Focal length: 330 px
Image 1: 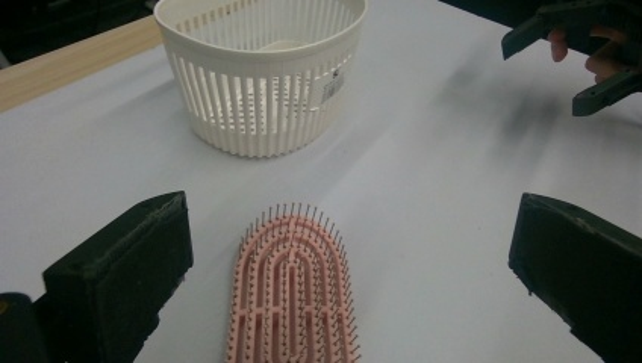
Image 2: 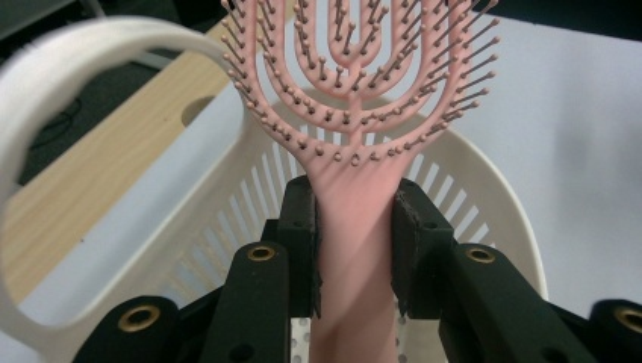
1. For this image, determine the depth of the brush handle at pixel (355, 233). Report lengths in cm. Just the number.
9.0
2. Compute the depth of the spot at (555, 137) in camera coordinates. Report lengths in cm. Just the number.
26.5
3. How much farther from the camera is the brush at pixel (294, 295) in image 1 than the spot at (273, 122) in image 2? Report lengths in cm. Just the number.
11.6
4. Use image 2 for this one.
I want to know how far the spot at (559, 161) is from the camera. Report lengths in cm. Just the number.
25.1
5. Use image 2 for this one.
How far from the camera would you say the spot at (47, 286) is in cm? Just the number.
19.3
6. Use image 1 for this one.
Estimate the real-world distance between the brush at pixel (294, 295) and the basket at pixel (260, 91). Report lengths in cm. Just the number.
13.3
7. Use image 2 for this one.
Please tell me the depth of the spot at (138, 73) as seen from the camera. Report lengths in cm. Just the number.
138.2
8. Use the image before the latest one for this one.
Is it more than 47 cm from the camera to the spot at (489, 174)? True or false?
false
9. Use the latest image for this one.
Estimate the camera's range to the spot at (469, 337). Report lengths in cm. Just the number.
6.6
